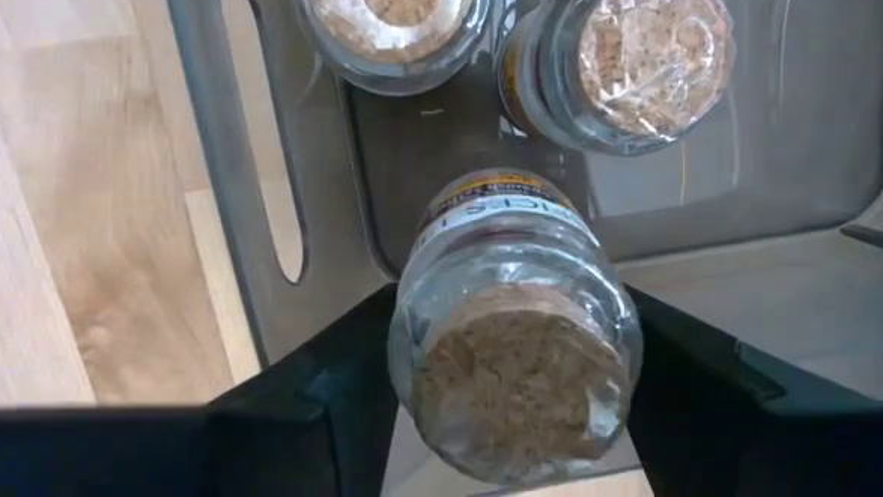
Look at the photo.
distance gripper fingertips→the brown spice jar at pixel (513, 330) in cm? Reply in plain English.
roughly 4.4 centimeters
